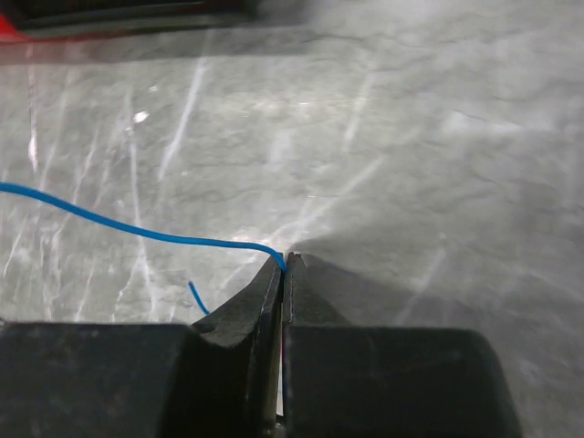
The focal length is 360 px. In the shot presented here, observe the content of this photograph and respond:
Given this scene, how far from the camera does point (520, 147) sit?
11.6cm

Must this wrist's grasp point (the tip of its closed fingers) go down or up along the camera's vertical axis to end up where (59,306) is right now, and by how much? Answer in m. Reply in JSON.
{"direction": "down", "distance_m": 0.036}

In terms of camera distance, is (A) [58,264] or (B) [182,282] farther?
(A) [58,264]

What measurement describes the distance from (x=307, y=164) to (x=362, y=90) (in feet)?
0.114

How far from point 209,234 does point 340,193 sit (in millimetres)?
66

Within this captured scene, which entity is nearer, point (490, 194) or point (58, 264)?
point (490, 194)

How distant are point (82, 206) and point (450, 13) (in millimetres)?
201

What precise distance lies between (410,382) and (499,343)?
116 mm

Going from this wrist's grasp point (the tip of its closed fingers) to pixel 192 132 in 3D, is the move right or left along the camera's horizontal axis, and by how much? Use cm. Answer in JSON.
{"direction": "left", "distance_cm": 4.4}

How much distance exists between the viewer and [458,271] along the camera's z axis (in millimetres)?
127

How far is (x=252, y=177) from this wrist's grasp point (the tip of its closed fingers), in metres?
0.039

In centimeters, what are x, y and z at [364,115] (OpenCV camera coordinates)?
(2.5, -3.8, 13.4)

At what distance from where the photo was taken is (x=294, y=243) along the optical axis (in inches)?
5.95

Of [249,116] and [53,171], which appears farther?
[53,171]

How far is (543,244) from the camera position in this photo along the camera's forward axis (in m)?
0.116

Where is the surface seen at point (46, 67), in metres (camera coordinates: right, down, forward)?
(-0.142, -0.085, 0.199)

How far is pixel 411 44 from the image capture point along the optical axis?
0.125 meters

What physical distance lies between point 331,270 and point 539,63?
100 mm

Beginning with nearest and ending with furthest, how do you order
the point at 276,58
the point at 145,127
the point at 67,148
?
the point at 276,58 → the point at 145,127 → the point at 67,148

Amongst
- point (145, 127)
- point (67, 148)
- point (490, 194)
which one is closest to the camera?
point (490, 194)

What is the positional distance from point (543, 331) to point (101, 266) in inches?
8.21

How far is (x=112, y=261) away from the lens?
195mm

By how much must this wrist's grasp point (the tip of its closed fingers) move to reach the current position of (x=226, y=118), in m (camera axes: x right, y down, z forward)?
(-0.026, -0.062, 0.008)

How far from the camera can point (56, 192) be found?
0.208m

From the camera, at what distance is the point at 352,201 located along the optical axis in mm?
139

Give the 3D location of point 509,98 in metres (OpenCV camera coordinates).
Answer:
(0.069, -0.039, 0.115)

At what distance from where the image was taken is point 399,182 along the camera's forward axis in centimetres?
13.2
